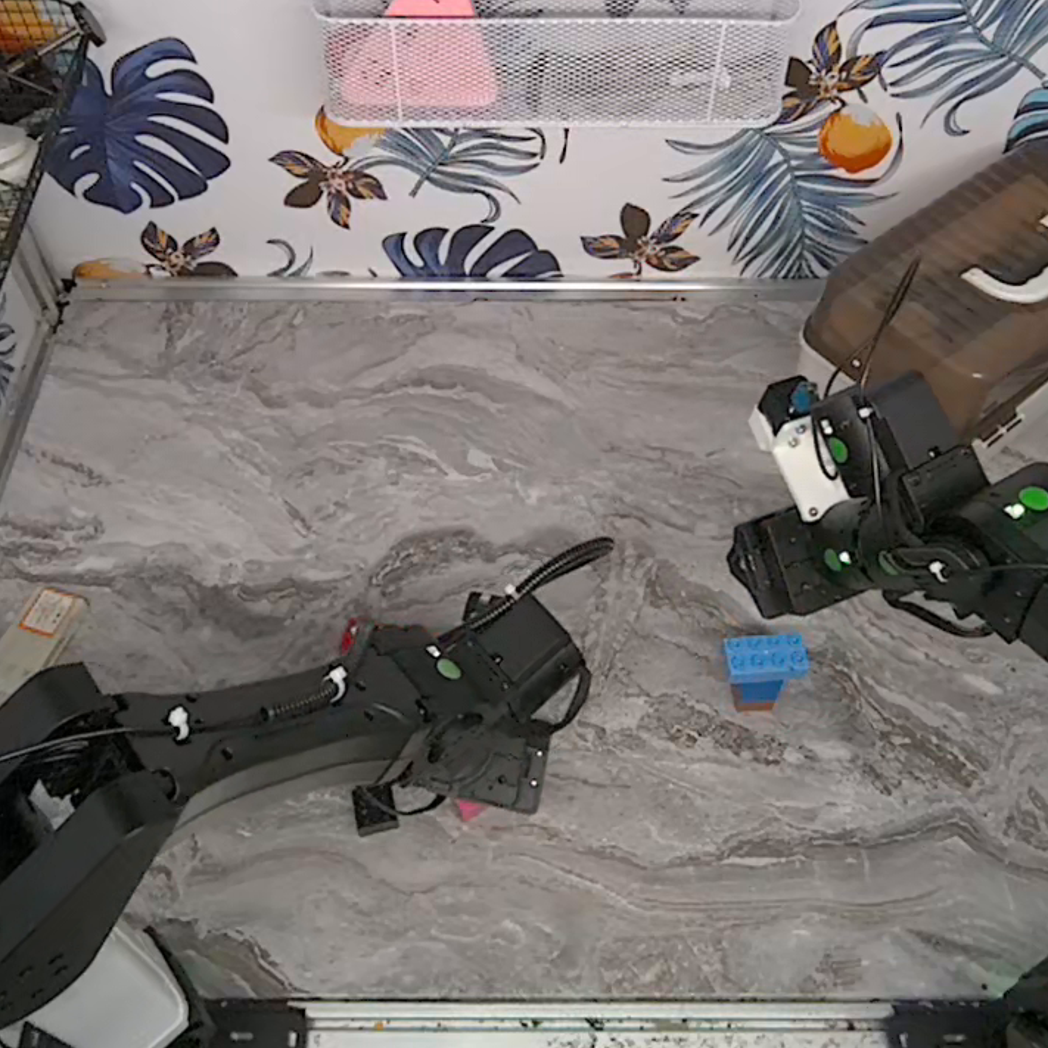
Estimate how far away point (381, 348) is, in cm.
119.4
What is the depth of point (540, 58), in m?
0.970
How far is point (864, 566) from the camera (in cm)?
65.4
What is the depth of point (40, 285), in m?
1.225
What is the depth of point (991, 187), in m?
1.041
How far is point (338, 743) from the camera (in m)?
0.556
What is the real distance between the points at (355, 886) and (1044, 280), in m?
0.760
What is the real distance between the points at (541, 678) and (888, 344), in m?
0.467
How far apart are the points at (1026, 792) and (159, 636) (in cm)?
74.3
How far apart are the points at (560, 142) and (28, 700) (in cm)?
81.5
